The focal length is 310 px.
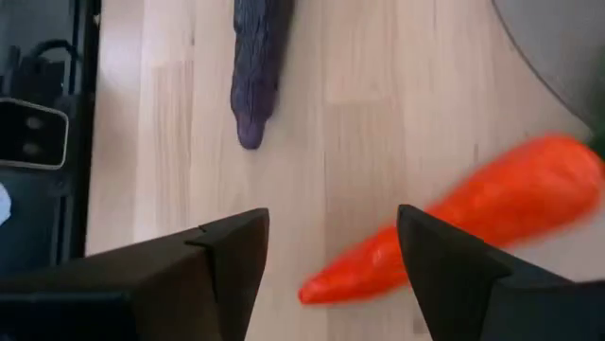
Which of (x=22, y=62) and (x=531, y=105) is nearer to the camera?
(x=531, y=105)

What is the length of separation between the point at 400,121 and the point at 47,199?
9.95 inches

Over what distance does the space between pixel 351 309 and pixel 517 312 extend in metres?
0.126

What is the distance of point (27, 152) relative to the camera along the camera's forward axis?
0.207 m

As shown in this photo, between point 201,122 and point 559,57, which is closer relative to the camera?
point 559,57

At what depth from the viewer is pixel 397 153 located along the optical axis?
0.548 feet

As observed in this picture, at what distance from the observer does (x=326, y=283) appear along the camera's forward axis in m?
0.158

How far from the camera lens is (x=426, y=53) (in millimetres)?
168

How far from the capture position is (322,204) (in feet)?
0.573

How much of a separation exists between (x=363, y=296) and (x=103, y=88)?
23.4cm

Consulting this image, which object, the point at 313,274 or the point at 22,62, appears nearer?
the point at 313,274

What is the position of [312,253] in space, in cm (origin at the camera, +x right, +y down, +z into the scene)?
(0.6, 4.7, 17.3)

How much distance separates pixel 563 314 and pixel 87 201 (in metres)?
0.264

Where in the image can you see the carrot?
(463, 222)

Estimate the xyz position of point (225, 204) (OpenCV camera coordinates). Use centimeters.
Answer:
(-4.7, 2.1, 19.1)

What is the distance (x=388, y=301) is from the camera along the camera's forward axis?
160 millimetres

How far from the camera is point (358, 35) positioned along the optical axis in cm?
18.0

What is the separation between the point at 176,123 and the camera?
0.208 meters
